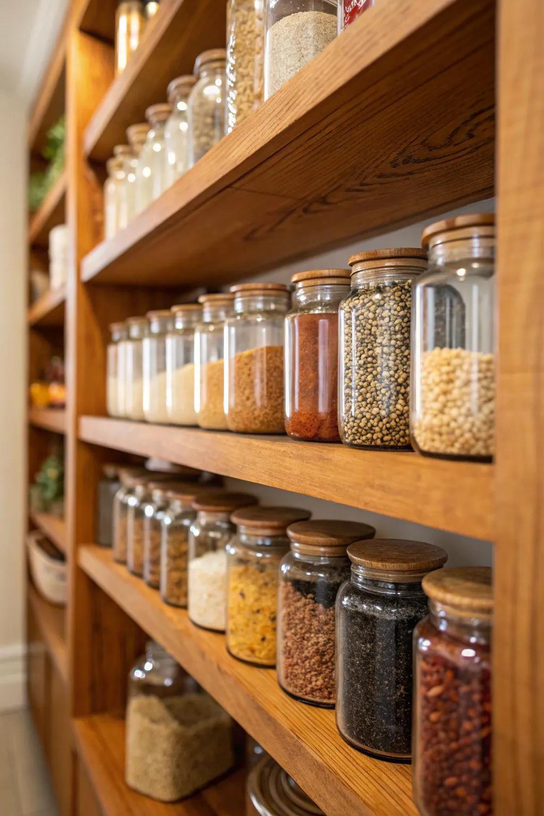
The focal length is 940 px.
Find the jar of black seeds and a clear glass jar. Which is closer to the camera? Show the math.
Jar of black seeds: at (380, 643), depth ≈ 72.4 cm
Clear glass jar: at (455, 342), depth ≈ 62.5 cm
Comparison: 62.5 < 72.4
Closer to the camera: clear glass jar
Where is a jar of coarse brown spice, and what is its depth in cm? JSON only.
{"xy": [313, 607], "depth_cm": 83.2}
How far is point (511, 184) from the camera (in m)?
0.54
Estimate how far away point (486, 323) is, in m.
0.62
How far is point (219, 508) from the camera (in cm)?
107.6
